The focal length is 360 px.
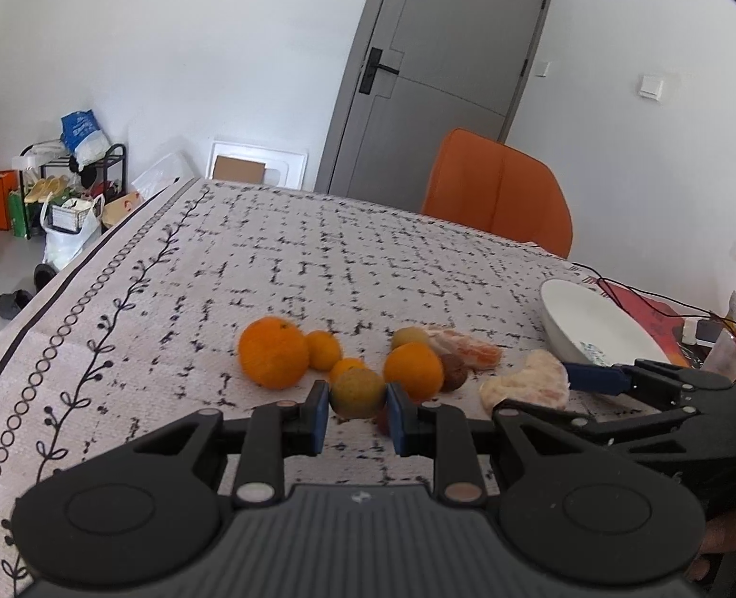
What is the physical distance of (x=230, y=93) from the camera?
4.352 ft

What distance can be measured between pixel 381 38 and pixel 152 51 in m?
1.069

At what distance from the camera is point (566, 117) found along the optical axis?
1190mm

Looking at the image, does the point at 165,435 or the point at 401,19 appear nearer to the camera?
the point at 165,435

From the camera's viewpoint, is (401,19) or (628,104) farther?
(401,19)

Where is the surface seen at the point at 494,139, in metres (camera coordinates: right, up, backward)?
(0.658, 0.827, -1.619)

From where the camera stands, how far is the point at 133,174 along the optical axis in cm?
141.6

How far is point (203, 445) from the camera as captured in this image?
0.072 meters

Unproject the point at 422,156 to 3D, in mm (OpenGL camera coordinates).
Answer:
(270, 698, -1625)

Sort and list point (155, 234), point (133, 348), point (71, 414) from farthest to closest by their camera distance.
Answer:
point (155, 234) > point (133, 348) > point (71, 414)

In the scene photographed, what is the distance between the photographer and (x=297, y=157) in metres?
1.536

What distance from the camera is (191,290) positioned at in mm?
237

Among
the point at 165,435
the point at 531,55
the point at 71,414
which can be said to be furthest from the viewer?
the point at 531,55

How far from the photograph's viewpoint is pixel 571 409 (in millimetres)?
247

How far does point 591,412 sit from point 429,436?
240mm

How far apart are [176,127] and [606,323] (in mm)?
1767

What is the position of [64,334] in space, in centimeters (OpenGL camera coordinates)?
(-19.2, -2.2, -16.2)

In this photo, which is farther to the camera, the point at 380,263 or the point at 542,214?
the point at 542,214

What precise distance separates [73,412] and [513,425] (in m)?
0.200

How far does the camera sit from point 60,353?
5.95 inches

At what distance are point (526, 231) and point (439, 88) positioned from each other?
1.002 metres

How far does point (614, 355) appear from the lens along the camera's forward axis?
33.6 centimetres

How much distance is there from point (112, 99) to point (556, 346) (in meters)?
1.962
